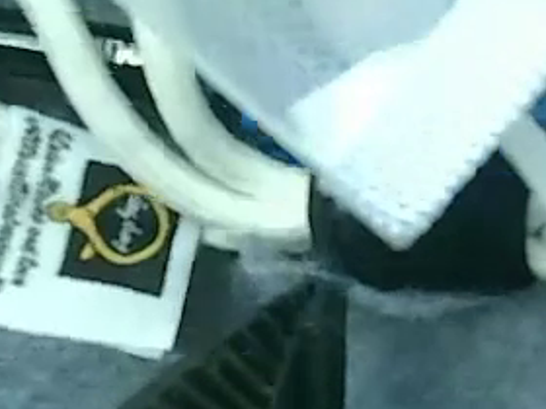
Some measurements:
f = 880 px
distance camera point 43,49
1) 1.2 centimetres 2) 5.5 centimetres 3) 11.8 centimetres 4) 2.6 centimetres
3
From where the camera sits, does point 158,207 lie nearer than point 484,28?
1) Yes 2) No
2
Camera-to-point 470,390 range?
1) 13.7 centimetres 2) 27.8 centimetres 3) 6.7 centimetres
1
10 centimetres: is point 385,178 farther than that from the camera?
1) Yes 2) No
2
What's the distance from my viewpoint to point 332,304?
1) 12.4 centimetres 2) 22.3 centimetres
1
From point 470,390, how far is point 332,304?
3.0 centimetres
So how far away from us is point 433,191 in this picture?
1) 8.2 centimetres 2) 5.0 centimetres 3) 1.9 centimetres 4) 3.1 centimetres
1
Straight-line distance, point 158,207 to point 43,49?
2.6 centimetres
